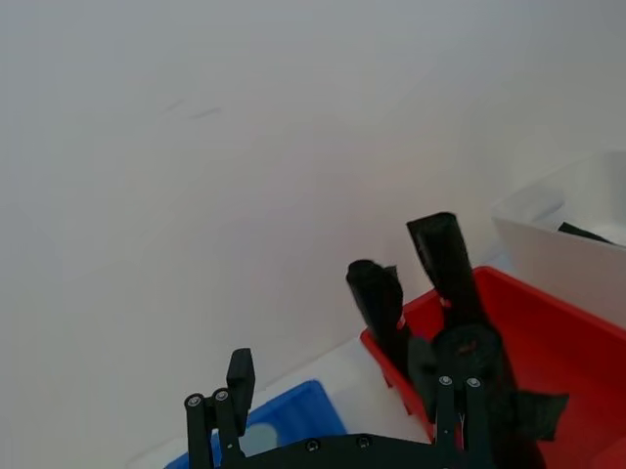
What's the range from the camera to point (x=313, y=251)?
50 cm
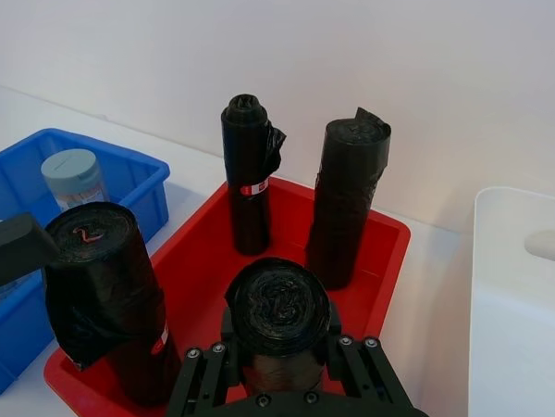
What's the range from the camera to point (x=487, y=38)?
30 cm
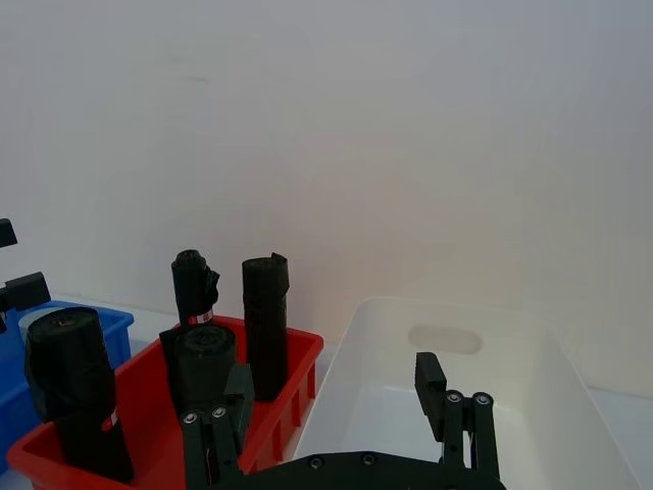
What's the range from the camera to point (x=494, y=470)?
12 cm
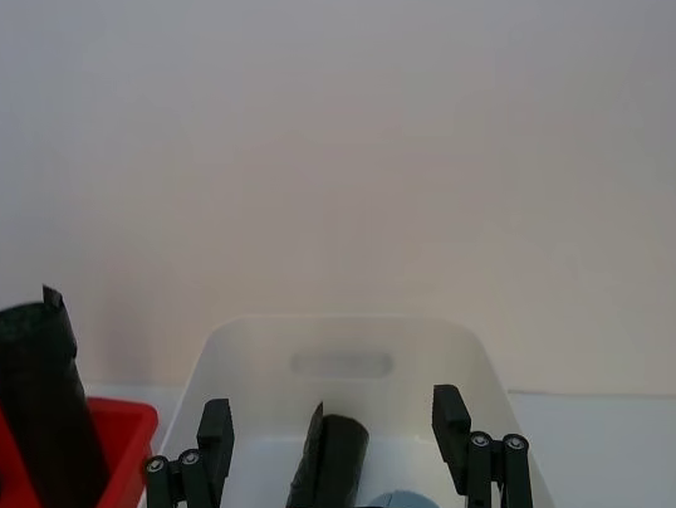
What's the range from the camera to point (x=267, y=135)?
35 cm
